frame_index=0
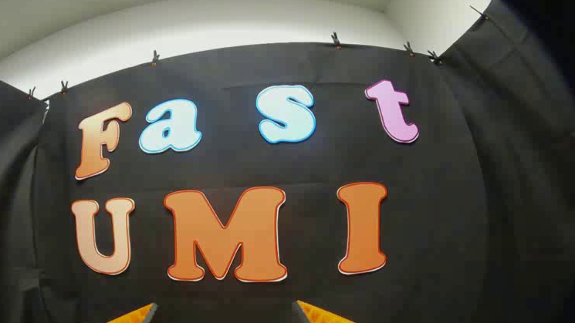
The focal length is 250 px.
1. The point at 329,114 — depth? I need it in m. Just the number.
0.839
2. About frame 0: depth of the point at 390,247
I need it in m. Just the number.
0.693
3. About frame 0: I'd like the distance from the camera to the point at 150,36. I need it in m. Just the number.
1.025
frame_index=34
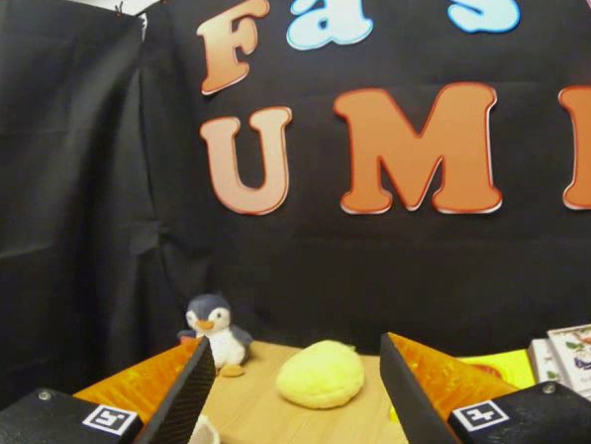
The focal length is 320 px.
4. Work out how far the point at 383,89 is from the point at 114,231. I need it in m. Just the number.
0.936
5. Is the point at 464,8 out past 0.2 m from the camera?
yes
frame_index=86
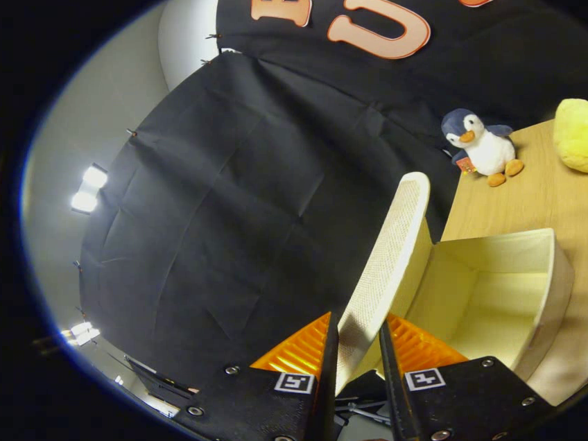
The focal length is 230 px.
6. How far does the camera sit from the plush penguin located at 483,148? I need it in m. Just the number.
0.345
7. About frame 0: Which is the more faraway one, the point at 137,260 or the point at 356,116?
point at 356,116
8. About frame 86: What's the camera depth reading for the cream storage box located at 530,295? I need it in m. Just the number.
0.191
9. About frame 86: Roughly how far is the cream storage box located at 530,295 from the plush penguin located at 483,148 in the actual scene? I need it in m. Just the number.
0.370
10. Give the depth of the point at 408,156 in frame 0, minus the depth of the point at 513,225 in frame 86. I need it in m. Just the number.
0.507
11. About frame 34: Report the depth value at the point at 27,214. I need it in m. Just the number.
0.694
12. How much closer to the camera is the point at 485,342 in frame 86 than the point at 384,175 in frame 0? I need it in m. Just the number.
0.545
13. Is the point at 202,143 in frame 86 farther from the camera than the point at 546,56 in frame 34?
yes
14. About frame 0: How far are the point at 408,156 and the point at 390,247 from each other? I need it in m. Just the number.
0.345
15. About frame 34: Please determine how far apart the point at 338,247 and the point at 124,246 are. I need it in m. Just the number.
0.698
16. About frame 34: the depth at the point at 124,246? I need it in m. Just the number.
0.975
